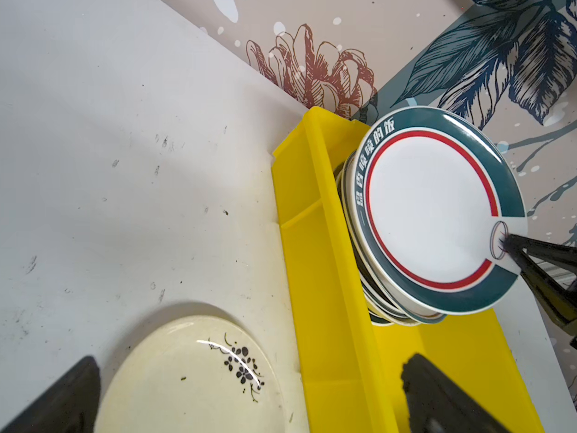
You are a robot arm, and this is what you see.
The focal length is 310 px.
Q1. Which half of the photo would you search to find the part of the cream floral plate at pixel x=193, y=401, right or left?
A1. left

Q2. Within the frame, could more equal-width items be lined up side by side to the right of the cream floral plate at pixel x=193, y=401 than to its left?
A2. yes

